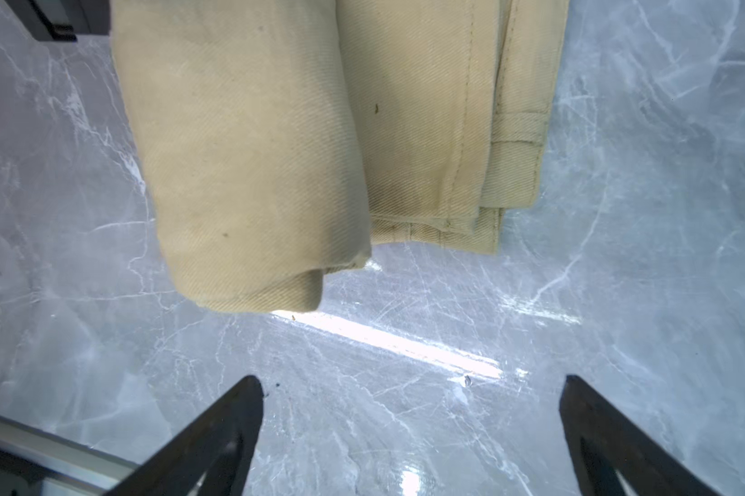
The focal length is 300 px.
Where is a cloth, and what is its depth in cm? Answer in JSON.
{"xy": [225, 36], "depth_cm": 11.2}
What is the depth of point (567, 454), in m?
0.191
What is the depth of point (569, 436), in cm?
9.0
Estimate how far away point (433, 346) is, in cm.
19.5
